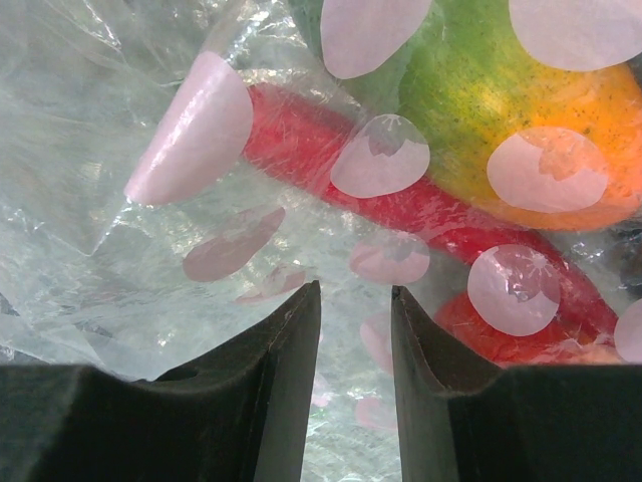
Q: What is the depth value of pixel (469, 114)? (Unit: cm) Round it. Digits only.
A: 10
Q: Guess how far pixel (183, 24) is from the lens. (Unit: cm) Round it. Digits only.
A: 17
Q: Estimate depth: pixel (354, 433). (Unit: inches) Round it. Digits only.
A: 9
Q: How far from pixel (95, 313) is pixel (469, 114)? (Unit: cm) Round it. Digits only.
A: 22
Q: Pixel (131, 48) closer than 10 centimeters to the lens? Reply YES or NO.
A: NO
